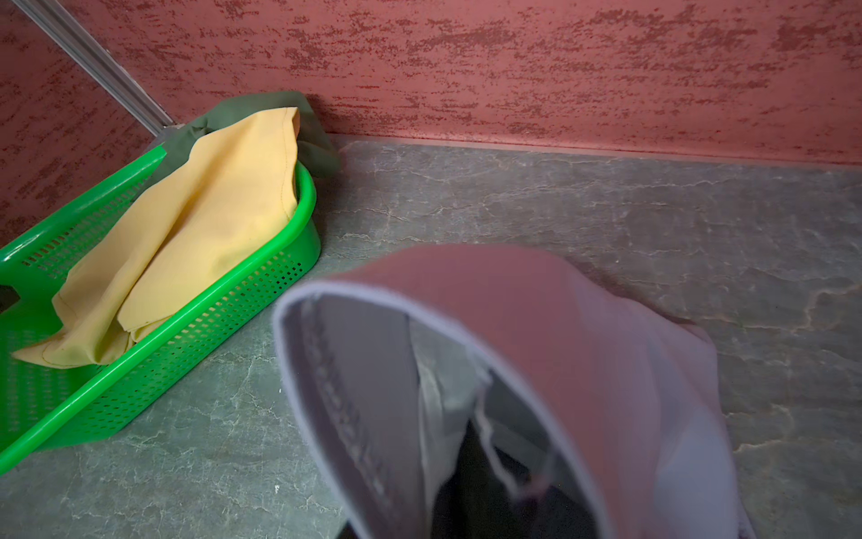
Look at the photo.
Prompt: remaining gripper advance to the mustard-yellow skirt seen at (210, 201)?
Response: 28.3 centimeters

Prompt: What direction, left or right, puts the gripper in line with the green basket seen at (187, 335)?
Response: left

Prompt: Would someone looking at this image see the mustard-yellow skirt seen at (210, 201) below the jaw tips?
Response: no

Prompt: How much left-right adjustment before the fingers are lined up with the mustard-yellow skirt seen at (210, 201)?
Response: left by 25.6 centimeters

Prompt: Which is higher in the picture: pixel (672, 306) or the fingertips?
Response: pixel (672, 306)

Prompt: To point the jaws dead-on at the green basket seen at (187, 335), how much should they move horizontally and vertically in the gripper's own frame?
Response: left by 24.2 centimeters, down by 10.8 centimeters

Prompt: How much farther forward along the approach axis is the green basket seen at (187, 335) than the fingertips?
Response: 17.6 centimeters

